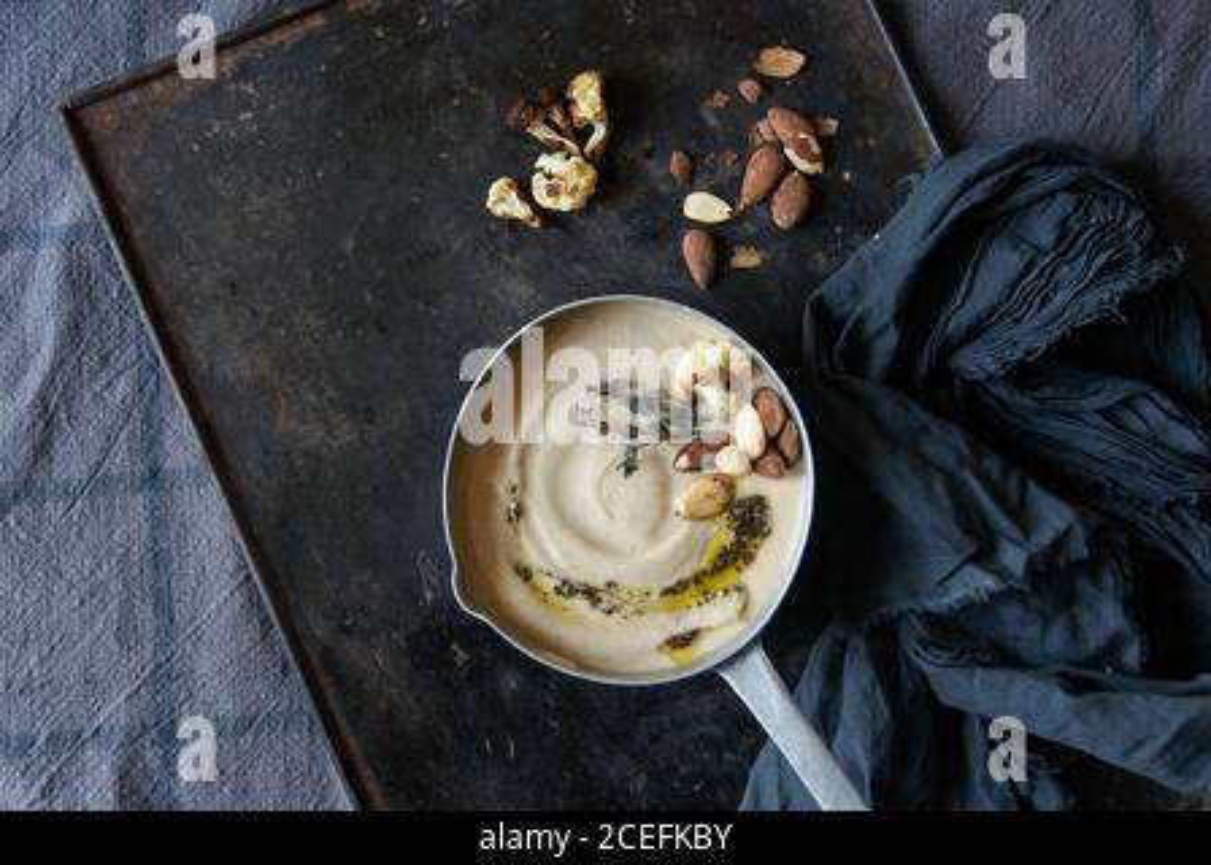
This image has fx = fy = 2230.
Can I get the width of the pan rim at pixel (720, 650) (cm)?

13.9 centimeters

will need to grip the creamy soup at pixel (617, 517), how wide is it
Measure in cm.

12.7 centimeters

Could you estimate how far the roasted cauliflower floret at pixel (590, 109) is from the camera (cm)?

84.3 centimeters

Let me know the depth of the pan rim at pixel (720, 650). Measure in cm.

79.1 centimeters

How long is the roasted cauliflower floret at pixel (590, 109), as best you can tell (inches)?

1.3 inches

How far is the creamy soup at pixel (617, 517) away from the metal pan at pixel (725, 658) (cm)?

6.4 centimeters

